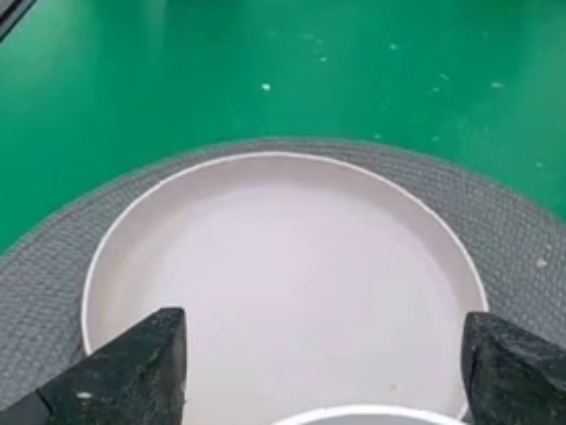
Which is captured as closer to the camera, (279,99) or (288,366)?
(288,366)

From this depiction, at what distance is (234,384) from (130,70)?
26.7 cm

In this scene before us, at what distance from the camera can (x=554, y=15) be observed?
0.572 meters

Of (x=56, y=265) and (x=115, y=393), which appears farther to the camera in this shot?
(x=56, y=265)

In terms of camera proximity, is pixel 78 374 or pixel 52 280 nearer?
pixel 78 374

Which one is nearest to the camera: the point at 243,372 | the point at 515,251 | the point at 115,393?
the point at 115,393

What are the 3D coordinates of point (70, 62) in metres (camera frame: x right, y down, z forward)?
(-0.155, -0.109, 0.480)

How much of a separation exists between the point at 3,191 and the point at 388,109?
259 millimetres

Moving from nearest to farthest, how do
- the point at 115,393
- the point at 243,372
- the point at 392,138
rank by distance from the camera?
the point at 115,393 → the point at 243,372 → the point at 392,138

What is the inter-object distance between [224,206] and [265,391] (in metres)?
0.117

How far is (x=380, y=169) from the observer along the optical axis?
16.46 inches

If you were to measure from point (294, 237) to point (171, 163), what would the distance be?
9.7 centimetres

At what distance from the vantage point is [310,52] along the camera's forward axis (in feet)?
1.669

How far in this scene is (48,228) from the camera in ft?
1.192

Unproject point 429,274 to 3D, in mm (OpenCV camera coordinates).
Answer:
(78, 33, 352)

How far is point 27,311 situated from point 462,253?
223 mm

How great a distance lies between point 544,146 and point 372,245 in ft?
0.537

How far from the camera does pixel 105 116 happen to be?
1.445ft

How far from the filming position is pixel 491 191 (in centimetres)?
41.2

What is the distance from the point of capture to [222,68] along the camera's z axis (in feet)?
1.597

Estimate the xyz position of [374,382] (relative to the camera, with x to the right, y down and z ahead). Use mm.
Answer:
(43, 80, 309)

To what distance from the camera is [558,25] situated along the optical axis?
56.2cm

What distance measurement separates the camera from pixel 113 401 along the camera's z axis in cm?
7.0
